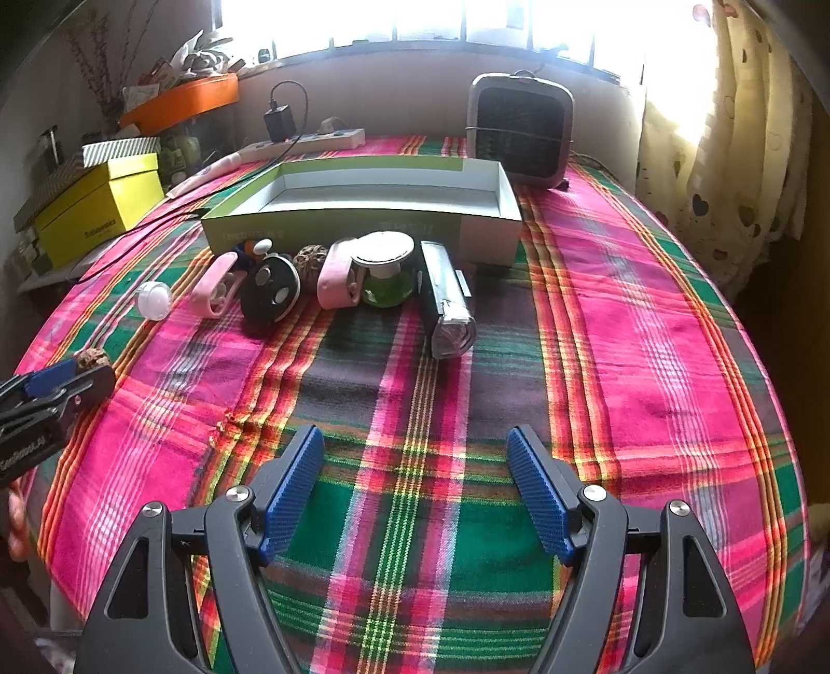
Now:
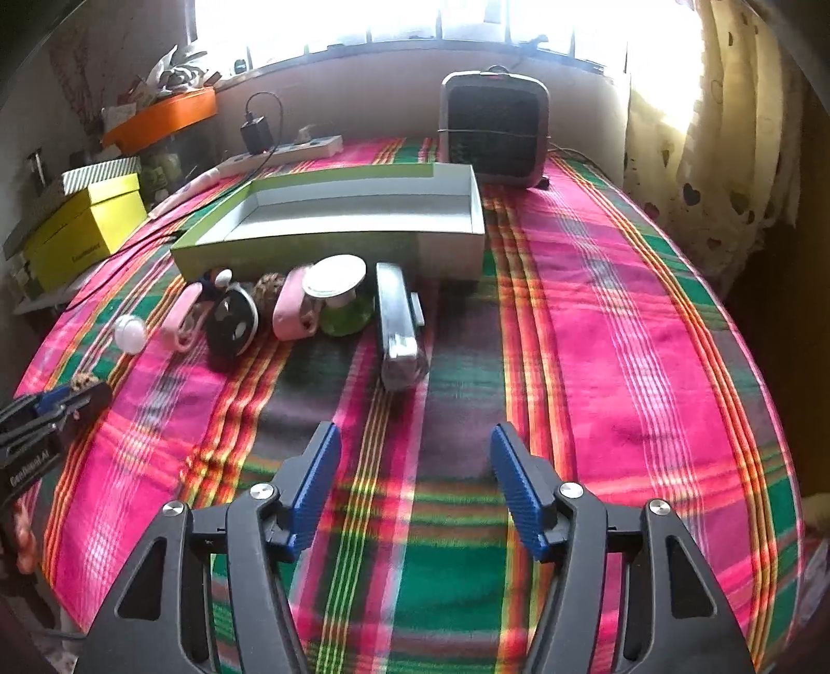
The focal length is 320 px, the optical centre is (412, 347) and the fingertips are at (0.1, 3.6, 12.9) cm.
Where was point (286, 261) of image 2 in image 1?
[325, 237]
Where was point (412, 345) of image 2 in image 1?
[464, 311]
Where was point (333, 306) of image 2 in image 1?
[378, 277]
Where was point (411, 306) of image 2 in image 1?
[457, 279]
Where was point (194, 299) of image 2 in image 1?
[228, 267]
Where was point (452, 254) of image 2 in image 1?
[492, 237]
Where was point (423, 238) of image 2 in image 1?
[465, 220]
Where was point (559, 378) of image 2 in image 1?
[590, 355]
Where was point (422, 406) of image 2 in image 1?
[467, 373]
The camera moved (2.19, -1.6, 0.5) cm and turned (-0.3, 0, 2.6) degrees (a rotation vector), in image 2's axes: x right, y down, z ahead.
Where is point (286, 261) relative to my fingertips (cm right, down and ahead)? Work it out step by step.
In image 1: (325, 237)
Lens distortion: too large to triangulate
Estimated depth ≈ 19.8 cm
Right of the camera ≈ -8.5 cm
Down from the camera ≈ -5.8 cm
From the fingertips = (right, down, depth) − fingertips = (-8.5, -5.8, 19.8) − (0.1, 3.6, 12.9) = (-8.6, -9.4, 6.9) cm
Is that point where the fingertips would close? no
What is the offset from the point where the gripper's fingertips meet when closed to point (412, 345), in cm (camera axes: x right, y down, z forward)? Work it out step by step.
In image 1: (464, 311)
Lens distortion: small
Corrected for the turn = (464, 311) rotated by (0.3, 0, -2.6) degrees = (462, 307)
Disparity in x = 462 − 412 = 50 px
Pixels from centre = 462 − 412 = 50 px
Depth = (focal length × move right − pixels from centre × move ahead) ÷ disparity = (320 × 2.19 − 50 × 0.5) ÷ 50 = (700.8 − 25) ÷ 50 = 675.8 ÷ 50 = 13.5 cm
Right of the camera = (x − centre x) × depth ÷ focal length = (412 − 412) × 13.5 ÷ 320 = 0.0 cm
Down from the camera = (y − centre y) × depth ÷ focal length = (345 − 347) × 13.5 ÷ 320 = -0.1 cm
From the fingertips = (right, down, depth) − fingertips = (0.0, -0.1, 13.5) − (0.1, 3.6, 12.9) = (-0.1, -3.7, 0.6) cm
Is that point where the fingertips would close? no
